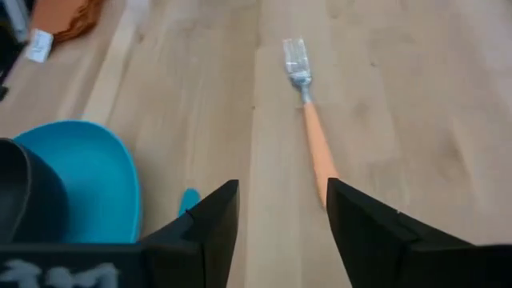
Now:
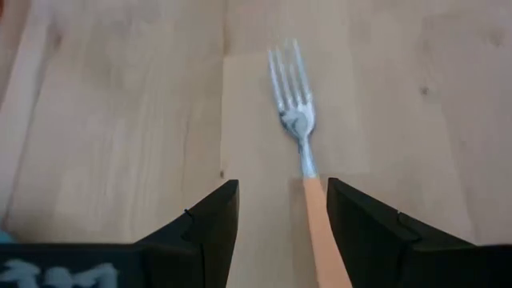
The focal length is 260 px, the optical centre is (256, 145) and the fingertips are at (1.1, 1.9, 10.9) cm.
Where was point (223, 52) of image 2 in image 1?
[255, 47]
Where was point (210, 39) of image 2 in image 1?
[247, 39]
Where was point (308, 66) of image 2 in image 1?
[308, 51]
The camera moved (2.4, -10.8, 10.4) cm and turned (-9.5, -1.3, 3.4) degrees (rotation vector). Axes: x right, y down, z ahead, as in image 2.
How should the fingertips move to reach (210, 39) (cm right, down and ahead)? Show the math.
Same point in image 1: (247, 39)
Lens distortion: small
Corrected for the turn = (247, 39) rotated by (9.5, 1.3, -3.4) degrees = (244, -15)
Parallax in y = -15 - 39 = -54 px
Pixels from centre = -15 - 145 = -160 px
Depth = (focal length * move down - pixels from centre * move ahead) / parallax = (260 * (-10.8) - (-160) * 10.4) / (-54) = (-2808 - (-1664)) / (-54) = -1144 / (-54) = 21.2 cm
Right of the camera = (x - centre x) * depth / focal length = (210 - 256) * 21.2 / 260 = -3.8 cm
Down from the camera = (y - centre y) * depth / focal length = (39 - 145) * 21.2 / 260 = -8.6 cm
From the fingertips = (right, down, depth) - fingertips = (-3.8, -8.6, 21.2) - (1.1, 1.9, 10.9) = (-4.9, -10.5, 10.3) cm
If I closed now, would that point be between the fingertips? no
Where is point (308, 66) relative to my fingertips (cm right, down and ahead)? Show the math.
Same point in image 1: (308, 51)
Lens distortion: small
Corrected for the turn = (308, 51) rotated by (9.5, 1.3, -3.4) degrees = (311, -5)
Parallax in y = -5 - 66 = -71 px
Pixels from centre = -5 - 145 = -150 px
Depth = (focal length * move down - pixels from centre * move ahead) / parallax = (260 * (-10.8) - (-150) * 10.4) / (-71) = (-2808 - (-1560)) / (-71) = -1248 / (-71) = 17.6 cm
Right of the camera = (x - centre x) * depth / focal length = (308 - 256) * 17.6 / 260 = 3.5 cm
Down from the camera = (y - centre y) * depth / focal length = (66 - 145) * 17.6 / 260 = -5.3 cm
From the fingertips = (right, down, depth) - fingertips = (3.5, -5.3, 17.6) - (1.1, 1.9, 10.9) = (2.4, -7.2, 6.7) cm
If I closed now, would that point be between the fingertips? no
